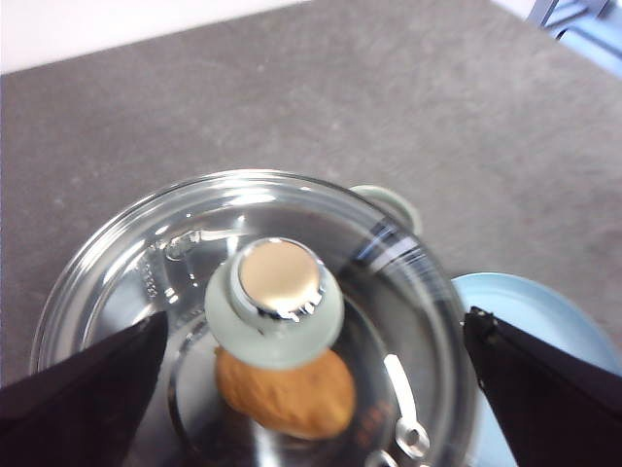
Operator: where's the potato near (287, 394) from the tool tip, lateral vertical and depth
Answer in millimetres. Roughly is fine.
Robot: 19 mm to the left, 111 mm down and 100 mm forward to get there.
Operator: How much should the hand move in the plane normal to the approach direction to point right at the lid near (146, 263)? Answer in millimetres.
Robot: In the gripper's frame, pointing the fingers straight at the lid near (146, 263) calls for a shift of 110 mm to the left and 45 mm down.
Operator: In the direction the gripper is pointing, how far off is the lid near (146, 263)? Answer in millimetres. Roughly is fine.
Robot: Roughly 145 mm ahead of the tips.
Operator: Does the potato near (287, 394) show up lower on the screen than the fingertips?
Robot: Yes.
